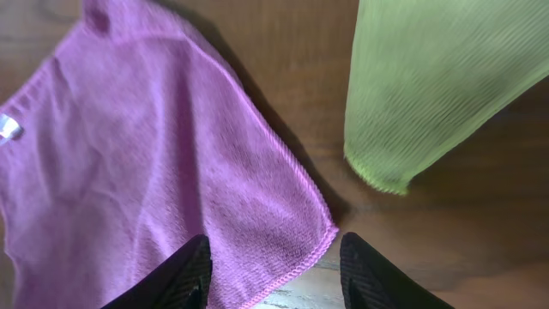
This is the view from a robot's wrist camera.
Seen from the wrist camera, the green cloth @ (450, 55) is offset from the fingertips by 8 cm to the right.
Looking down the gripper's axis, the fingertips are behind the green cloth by 6 cm.
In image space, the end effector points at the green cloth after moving up.
